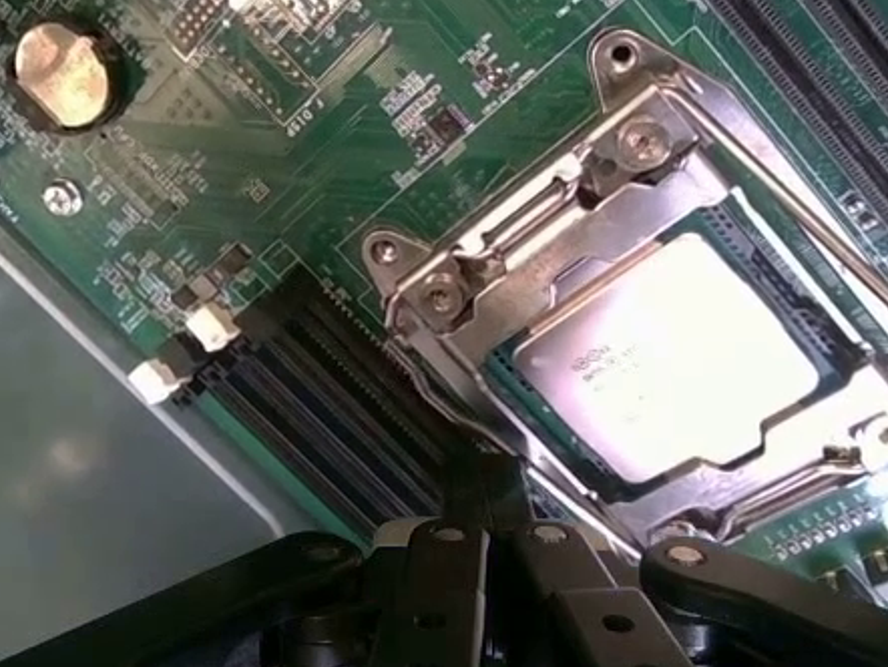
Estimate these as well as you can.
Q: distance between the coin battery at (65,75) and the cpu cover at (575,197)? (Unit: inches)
4
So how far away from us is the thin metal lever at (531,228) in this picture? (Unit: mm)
138
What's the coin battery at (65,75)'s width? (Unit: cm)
2
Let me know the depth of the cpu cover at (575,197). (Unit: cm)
13
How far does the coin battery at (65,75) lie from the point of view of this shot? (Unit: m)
0.15
